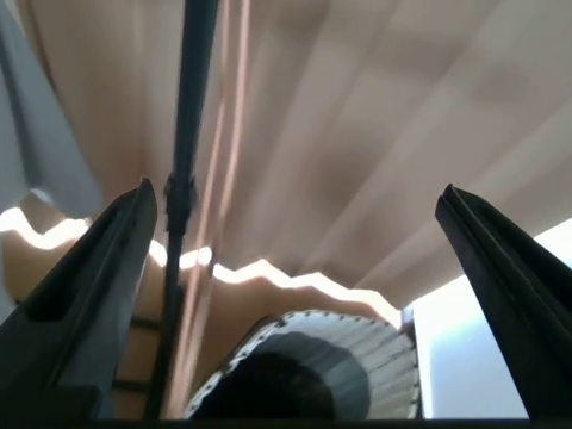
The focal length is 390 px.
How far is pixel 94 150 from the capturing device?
26.92 inches

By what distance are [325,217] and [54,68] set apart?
0.590 m

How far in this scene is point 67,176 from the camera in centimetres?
68.6

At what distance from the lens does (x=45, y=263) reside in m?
0.989

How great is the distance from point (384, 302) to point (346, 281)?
18.4 centimetres

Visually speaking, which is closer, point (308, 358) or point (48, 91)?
point (48, 91)

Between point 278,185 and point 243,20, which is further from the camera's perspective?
point 278,185

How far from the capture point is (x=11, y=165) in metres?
0.538

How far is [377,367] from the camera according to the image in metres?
0.806

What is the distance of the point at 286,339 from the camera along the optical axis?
865mm

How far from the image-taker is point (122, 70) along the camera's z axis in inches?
20.81

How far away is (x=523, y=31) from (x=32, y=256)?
112.2cm

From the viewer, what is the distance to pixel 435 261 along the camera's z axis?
1.036m

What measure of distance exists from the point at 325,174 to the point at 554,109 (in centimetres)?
36.9

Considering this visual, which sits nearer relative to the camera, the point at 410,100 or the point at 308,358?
the point at 410,100

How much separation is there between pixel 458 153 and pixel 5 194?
28.42 inches

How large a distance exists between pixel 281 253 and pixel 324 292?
248mm

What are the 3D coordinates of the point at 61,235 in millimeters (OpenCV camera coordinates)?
(-603, 57, 1019)

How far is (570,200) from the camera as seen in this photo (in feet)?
2.415

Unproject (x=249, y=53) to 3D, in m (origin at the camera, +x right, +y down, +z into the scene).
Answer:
(-0.048, -0.214, 0.514)

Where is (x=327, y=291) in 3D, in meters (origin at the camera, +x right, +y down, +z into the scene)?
(0.129, 0.243, 1.231)
